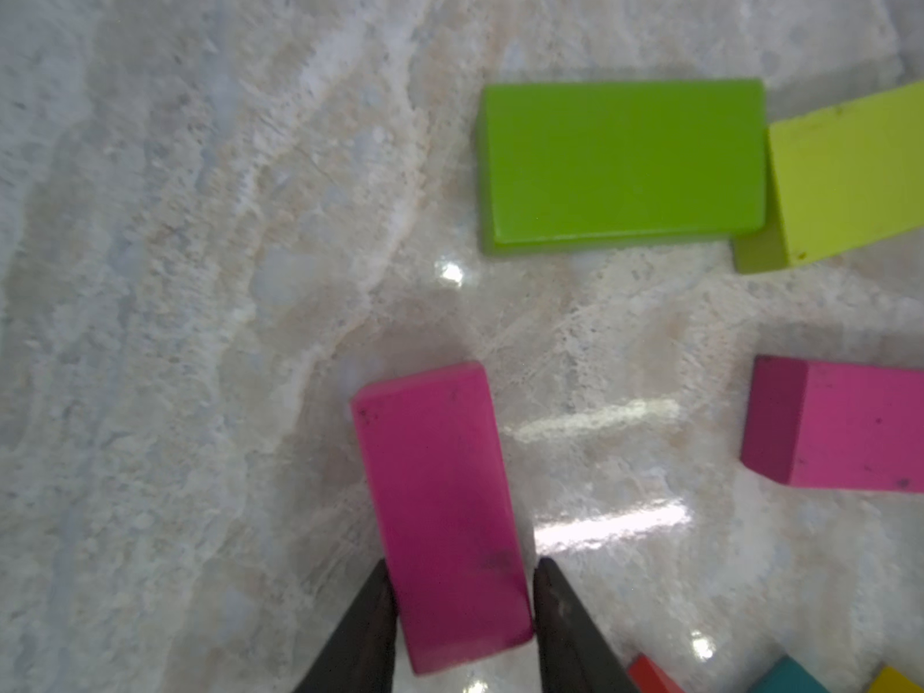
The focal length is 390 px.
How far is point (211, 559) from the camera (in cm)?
9.2
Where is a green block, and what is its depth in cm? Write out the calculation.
Position in the image: (609, 162)
Opposite edges: (480, 169), (764, 160)
Apparent size = √((764 - 480)² + (169 - 160)²) = 284 px
Actual size ≈ 6.1 cm
Distance from the camera = focal length · actual size / apparent size = 390 · 6.1 / 284 = 8.4 cm
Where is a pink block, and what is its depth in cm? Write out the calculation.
Position in the image: (424, 417)
Opposite edges: (381, 532), (511, 503)
Apparent size = √((511 - 381)² + (532 - 503)²) = 133 px
Actual size ≈ 2.8 cm
Distance from the camera = focal length · actual size / apparent size = 390 · 2.8 / 133 = 8.2 cm
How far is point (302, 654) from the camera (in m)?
0.097
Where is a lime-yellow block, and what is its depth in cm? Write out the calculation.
Position in the image: (894, 160)
Opposite edges: (851, 101), (890, 236)
Apparent size = √((890 - 851)² + (236 - 101)²) = 141 px
Actual size ≈ 2.9 cm
Distance from the camera = focal length · actual size / apparent size = 390 · 2.9 / 141 = 8.0 cm
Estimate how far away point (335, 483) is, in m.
0.094
